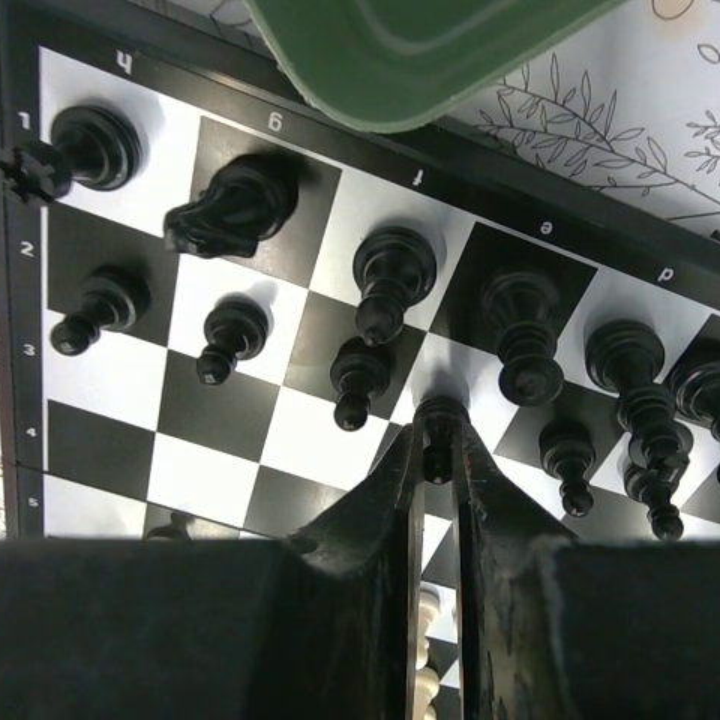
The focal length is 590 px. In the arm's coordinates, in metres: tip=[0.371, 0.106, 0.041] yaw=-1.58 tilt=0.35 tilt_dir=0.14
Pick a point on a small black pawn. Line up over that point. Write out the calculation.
Small black pawn: at (438, 414)
Where the gripper would land: (436, 437)
Error right in the image ≈ 0.000 m
Error up in the image ≈ 0.003 m
Image right, in the arm's axes = (cos(yaw), sin(yaw)) = (cos(-1.58), sin(-1.58)) = (-0.009, -1.000)
Image up, in the arm's axes = (-sin(yaw), cos(yaw)) = (1.000, -0.009)
Move = error right × image right + error up × image up = 0.000 × (-0.009, -1.000) + 0.003 × (1.000, -0.009) = (0.003, 0.000) m
Goal = tip + move = (0.371, 0.106) + (0.003, 0.000) = (0.374, 0.106) m
Distance to move = √(0.003² + 0.000²) = 0.003 m
Lined up to begin with (within 0.02 m)? 0.003 < 0.02, so yes
